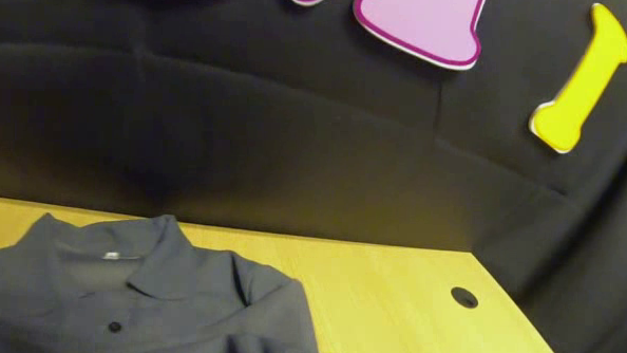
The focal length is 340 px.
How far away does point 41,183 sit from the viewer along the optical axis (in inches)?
12.42

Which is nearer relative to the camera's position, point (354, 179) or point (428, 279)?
point (354, 179)

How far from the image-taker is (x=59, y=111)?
0.260 metres

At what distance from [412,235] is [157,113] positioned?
0.410 metres

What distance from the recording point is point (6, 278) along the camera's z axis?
221mm

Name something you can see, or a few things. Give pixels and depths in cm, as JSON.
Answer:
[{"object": "shirt", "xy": [86, 332], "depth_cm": 21.5}, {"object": "tabletop", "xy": [391, 301], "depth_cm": 39.3}]

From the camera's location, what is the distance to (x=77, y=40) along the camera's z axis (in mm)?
220

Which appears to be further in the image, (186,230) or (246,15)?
(186,230)

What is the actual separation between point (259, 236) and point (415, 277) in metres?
0.238

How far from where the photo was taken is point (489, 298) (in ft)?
1.504

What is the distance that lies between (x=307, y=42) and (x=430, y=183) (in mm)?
260

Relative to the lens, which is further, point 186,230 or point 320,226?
point 320,226

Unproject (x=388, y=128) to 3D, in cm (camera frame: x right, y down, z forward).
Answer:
(8.2, -6.0, 35.8)

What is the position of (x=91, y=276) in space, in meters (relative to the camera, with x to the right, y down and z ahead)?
(-0.224, 0.109, 0.274)

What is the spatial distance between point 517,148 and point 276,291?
0.386m

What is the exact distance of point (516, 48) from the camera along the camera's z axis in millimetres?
310

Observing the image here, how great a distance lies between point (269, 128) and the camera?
1.089 feet

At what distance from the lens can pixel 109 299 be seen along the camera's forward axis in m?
0.258
